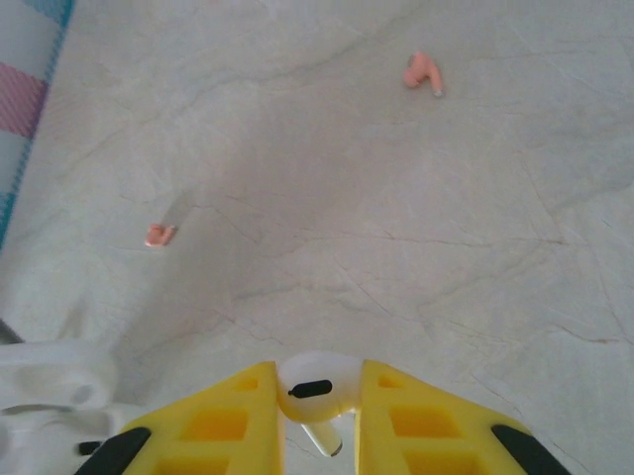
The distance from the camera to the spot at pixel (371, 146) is 278 millimeters.
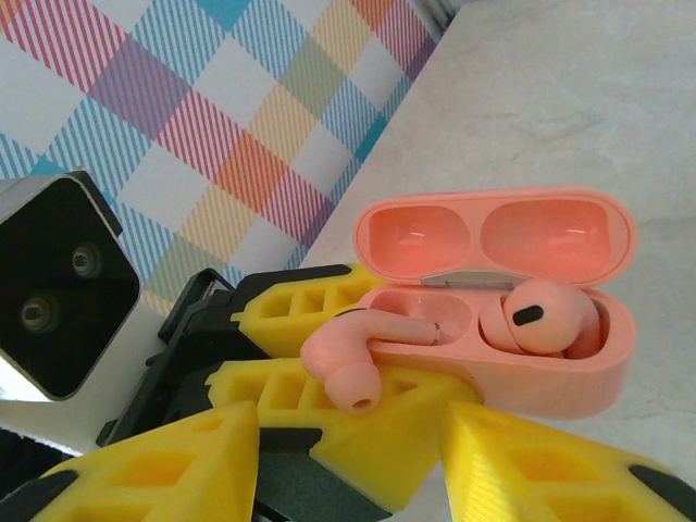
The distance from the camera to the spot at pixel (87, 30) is 475 millimeters.
